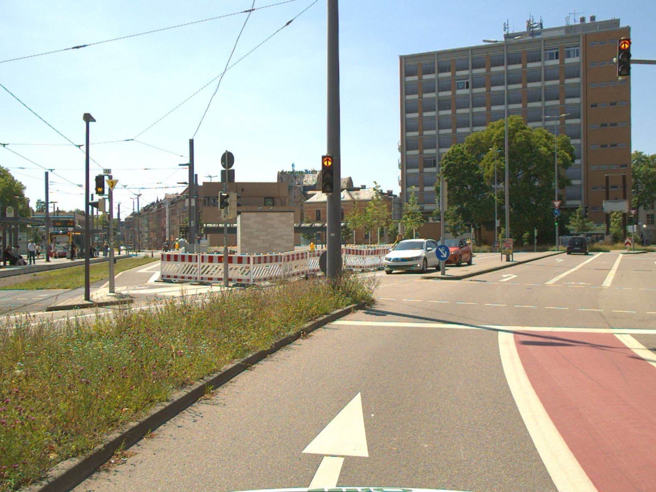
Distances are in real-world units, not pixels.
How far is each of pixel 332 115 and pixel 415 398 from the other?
959cm

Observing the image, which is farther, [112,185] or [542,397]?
[112,185]

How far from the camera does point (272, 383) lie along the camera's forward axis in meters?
7.10

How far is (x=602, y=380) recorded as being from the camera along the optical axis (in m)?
7.36

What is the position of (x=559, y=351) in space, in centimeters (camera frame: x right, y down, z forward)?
(322, 141, 925)

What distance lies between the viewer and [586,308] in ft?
48.9

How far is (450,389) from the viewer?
6.88 metres

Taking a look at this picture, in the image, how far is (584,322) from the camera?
12.6 metres

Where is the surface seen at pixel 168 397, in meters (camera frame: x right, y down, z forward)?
(-1.39, 1.26, 5.76)

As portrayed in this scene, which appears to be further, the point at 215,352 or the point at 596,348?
the point at 596,348

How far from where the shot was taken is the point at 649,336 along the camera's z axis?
35.2 feet

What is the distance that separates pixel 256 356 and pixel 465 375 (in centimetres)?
255

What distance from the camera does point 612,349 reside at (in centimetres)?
948

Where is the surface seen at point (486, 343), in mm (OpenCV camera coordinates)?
(2357, 1379, 9872)

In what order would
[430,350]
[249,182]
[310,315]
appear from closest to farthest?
[430,350] < [310,315] < [249,182]

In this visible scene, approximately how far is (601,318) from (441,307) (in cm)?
335

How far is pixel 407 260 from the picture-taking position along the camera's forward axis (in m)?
29.0

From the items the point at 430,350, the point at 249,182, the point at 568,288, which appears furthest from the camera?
the point at 249,182

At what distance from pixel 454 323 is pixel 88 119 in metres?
10.8

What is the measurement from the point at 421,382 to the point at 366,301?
7.64 meters

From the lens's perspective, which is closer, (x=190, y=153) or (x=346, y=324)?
(x=346, y=324)

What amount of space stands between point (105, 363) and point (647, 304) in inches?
551

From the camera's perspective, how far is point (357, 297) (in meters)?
15.0
